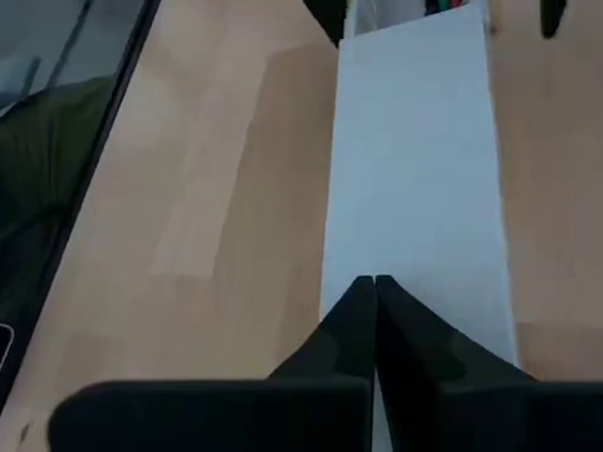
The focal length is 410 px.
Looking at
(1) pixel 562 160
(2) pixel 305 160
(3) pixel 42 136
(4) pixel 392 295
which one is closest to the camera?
(4) pixel 392 295

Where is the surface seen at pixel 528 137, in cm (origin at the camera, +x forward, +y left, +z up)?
(12.7, -7.4, 2.9)

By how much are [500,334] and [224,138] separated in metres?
0.139

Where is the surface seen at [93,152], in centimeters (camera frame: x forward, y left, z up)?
(22.0, 10.7, 3.8)

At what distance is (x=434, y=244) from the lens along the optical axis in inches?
3.90

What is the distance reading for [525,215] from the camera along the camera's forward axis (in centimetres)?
12.1

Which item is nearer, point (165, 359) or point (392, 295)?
point (392, 295)

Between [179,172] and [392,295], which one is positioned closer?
[392,295]

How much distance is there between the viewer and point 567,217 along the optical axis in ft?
0.380

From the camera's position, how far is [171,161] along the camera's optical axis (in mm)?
193

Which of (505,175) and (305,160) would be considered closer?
(505,175)

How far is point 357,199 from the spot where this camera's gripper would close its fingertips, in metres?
0.027

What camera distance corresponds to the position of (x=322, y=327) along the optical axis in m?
0.077

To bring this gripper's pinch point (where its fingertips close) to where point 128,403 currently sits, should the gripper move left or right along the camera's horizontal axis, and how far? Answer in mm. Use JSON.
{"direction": "left", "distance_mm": 35}

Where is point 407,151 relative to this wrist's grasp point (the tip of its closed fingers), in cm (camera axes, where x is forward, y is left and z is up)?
(0.3, -1.0, 3.9)

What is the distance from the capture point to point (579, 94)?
4.88 inches

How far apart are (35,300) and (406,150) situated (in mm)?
190

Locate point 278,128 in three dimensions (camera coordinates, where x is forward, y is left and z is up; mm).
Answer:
(172, 9, 41)

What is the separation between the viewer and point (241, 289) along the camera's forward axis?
15.7 centimetres

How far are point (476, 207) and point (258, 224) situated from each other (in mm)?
88

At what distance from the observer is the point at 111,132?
21.8cm

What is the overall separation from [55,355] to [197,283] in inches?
3.07

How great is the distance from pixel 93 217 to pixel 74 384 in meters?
0.075

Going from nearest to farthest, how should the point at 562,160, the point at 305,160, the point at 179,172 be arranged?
the point at 562,160, the point at 305,160, the point at 179,172

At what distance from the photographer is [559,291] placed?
11.1cm

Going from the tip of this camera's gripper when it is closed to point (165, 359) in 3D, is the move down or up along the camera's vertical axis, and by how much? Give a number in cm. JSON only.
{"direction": "down", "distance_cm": 3.3}

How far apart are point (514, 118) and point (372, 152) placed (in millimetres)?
56
